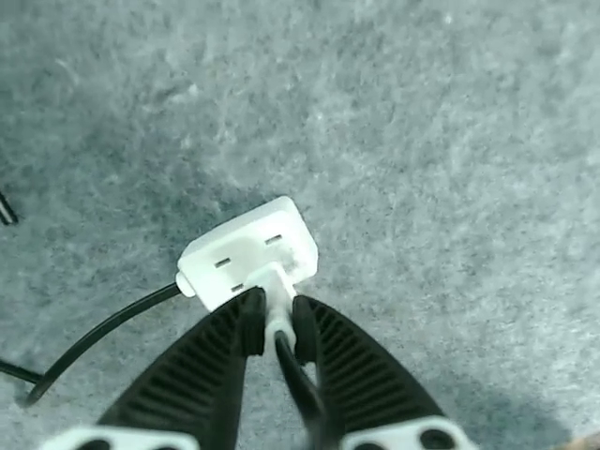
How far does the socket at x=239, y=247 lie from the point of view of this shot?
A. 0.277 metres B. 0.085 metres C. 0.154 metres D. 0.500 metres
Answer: C.
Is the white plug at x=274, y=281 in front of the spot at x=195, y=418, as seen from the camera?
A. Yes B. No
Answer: B.
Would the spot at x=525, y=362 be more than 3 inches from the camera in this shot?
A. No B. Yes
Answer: B.
